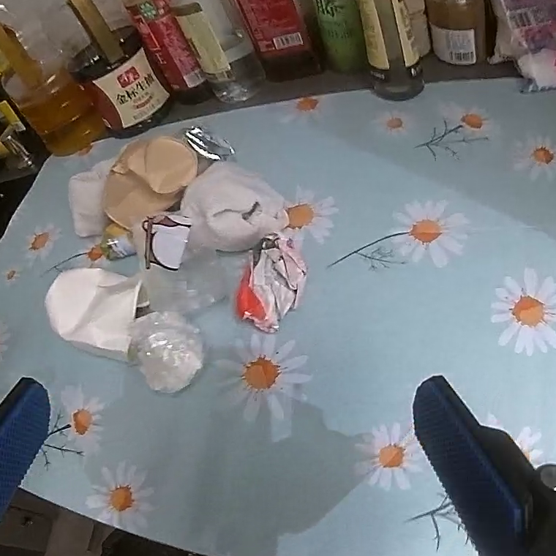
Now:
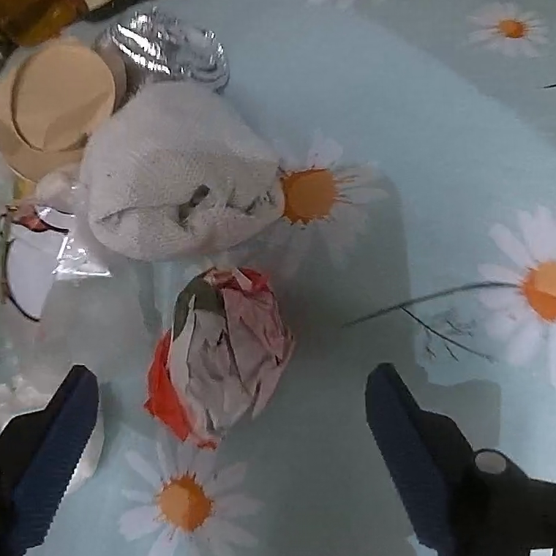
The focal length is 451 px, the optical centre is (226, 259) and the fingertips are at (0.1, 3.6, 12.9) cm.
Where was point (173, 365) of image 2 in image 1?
[255, 280]
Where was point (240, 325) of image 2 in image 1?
[286, 255]
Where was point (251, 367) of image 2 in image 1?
[294, 276]
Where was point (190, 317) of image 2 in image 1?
[263, 254]
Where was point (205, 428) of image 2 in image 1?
[274, 314]
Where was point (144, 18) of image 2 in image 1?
[197, 130]
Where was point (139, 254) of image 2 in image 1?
[228, 234]
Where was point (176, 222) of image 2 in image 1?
[244, 219]
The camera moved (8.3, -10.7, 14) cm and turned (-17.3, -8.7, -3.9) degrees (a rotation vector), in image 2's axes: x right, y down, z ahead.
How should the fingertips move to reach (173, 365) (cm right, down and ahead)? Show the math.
In image 1: (255, 280)
Lens distortion: small
Without the rotation = (255, 280) rotated by (17.3, 8.7, 3.9) degrees = (331, 145)
Shift in y = 145 - 365 = -220 px
Pixels from centre = 145 - 259 = -114 px
Depth = (focal length * move down - pixels from centre * move ahead) / shift = (451 * (-10.7) - (-114) * 14) / (-220) = (-4825.7 - (-1596)) / (-220) = -3229.7 / (-220) = 14.7 cm
Right of the camera = (x - centre x) * depth / focal length = (173 - 226) * 14.7 / 451 = -1.7 cm
Down from the camera = (y - centre y) * depth / focal length = (365 - 259) * 14.7 / 451 = 3.5 cm
Offset = (right, down, depth) - fingertips = (-1.7, 3.5, 14.7) - (0.1, 3.6, 12.9) = (-1.8, -0.1, 1.8) cm
Would closing now pinch that exact spot? no
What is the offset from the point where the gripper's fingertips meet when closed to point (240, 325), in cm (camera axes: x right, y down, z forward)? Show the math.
In image 1: (286, 255)
Lens distortion: small
Without the rotation = (286, 255) rotated by (17.3, 8.7, 3.9) degrees = (368, 118)
Shift in y = 118 - 325 = -207 px
Pixels from centre = 118 - 259 = -141 px
Depth = (focal length * move down - pixels from centre * move ahead) / shift = (451 * (-10.7) - (-141) * 14) / (-207) = (-4825.7 - (-1974)) / (-207) = -2851.7 / (-207) = 13.8 cm
Right of the camera = (x - centre x) * depth / focal length = (240 - 226) * 13.8 / 451 = 0.4 cm
Down from the camera = (y - centre y) * depth / focal length = (325 - 259) * 13.8 / 451 = 2.0 cm
Offset = (right, down, depth) - fingertips = (0.4, 2.0, 13.8) - (0.1, 3.6, 12.9) = (0.3, -1.6, 0.9) cm
Would closing now pinch that exact spot? maybe
